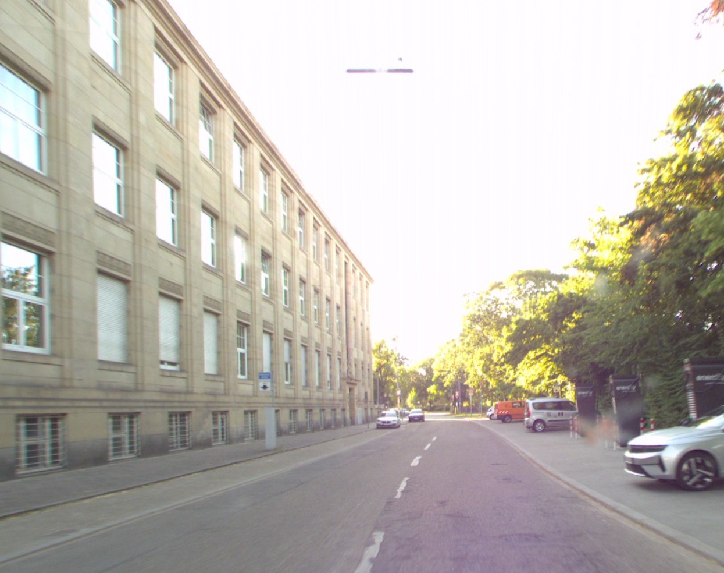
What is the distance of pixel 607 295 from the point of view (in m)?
26.6

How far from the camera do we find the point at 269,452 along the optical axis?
21.3m

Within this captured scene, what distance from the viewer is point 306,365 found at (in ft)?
127

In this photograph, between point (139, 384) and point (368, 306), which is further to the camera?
point (368, 306)

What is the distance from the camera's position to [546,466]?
13304 millimetres

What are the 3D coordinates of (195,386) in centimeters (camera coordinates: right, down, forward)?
(-625, 396, 2300)

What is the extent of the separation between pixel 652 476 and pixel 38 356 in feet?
49.3

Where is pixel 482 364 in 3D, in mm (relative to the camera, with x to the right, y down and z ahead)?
(14566, 8927, 65277)

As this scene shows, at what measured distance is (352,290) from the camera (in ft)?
176

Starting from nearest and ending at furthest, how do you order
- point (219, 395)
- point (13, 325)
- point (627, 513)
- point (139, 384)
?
point (627, 513), point (13, 325), point (139, 384), point (219, 395)

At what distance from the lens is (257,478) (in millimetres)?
13934

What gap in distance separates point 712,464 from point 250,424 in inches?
905

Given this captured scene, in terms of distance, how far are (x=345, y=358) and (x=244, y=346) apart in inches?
813

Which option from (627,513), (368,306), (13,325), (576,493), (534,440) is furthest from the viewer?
(368,306)

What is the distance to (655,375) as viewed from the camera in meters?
21.3

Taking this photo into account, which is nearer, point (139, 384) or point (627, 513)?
point (627, 513)

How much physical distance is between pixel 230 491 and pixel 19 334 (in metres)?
7.17

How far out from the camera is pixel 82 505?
35.6ft

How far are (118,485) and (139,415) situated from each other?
6.36 meters

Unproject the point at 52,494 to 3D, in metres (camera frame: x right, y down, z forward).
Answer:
(-6.03, 4.13, 11.86)

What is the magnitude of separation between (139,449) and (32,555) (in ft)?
40.3

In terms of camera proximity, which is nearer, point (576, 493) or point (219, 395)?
point (576, 493)

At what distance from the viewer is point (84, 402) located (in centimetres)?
1675
